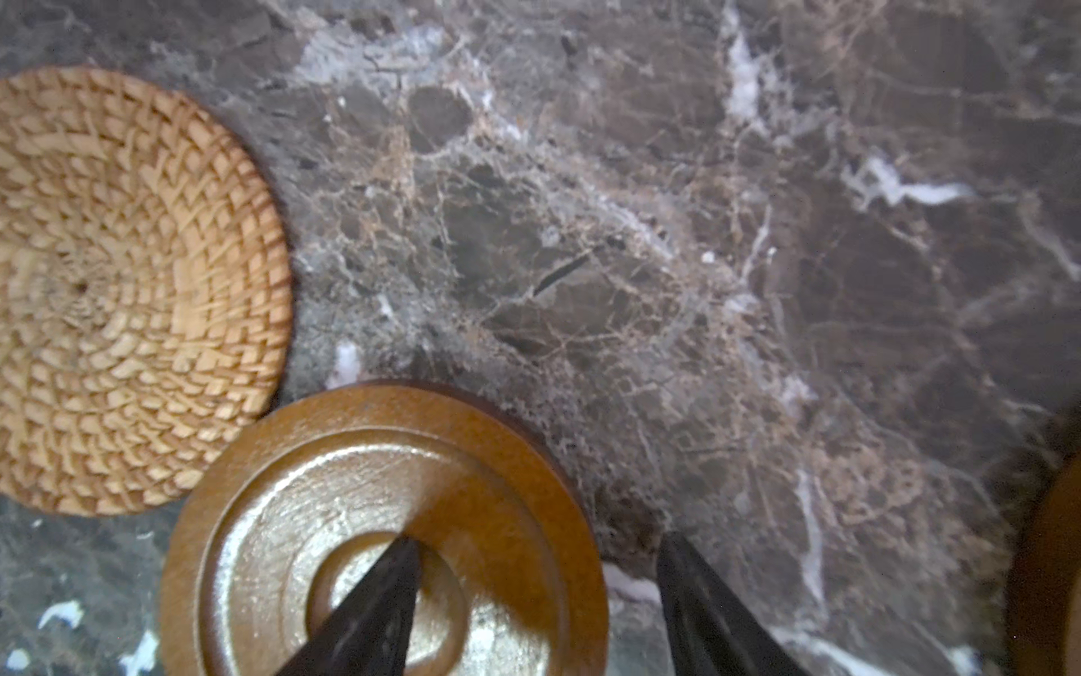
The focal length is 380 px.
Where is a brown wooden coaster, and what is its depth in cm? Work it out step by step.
Pixel: (293, 527)
Opposite edges: (175, 528), (589, 528)
Size in pixels = 589 - 175 = 414 px
Physical size ≈ 9.8 cm
Depth = focal length · physical size / size in pixels = 380 · 9.8 / 414 = 9.0 cm
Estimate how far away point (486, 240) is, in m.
0.098
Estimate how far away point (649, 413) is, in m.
0.098
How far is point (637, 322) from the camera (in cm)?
9.8
